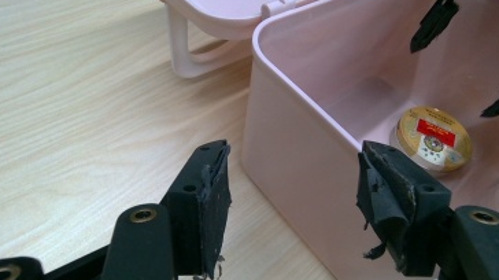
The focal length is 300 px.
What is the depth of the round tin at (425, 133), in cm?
26.2
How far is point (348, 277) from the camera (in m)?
0.200
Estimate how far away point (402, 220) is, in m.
0.076
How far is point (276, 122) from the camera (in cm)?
17.0
